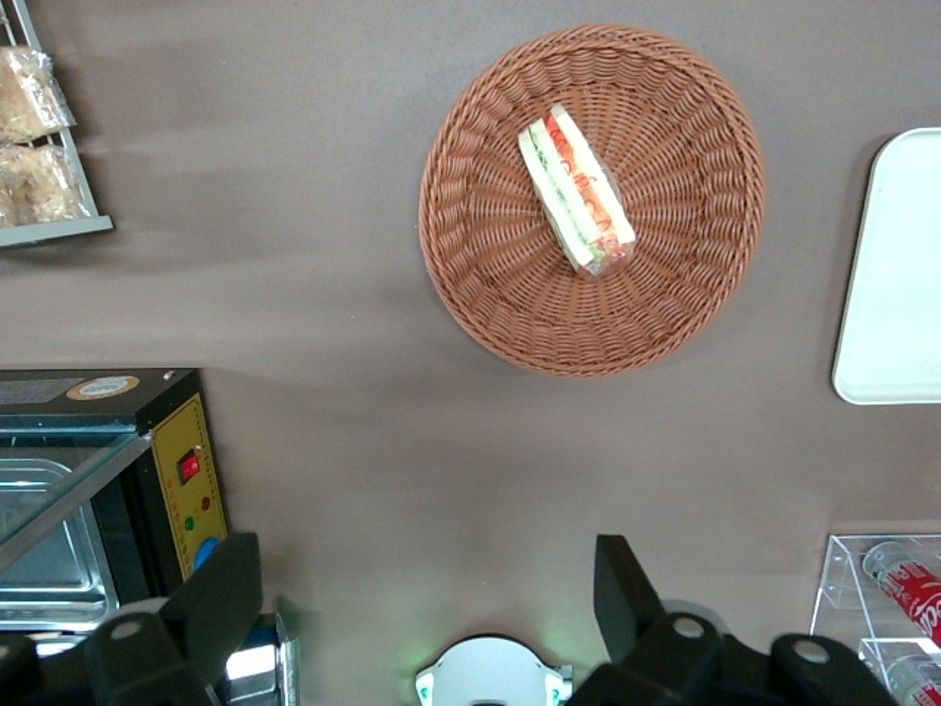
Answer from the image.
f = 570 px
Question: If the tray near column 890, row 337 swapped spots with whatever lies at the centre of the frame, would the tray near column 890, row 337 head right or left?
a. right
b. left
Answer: b

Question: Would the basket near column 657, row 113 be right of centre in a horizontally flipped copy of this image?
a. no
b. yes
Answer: a

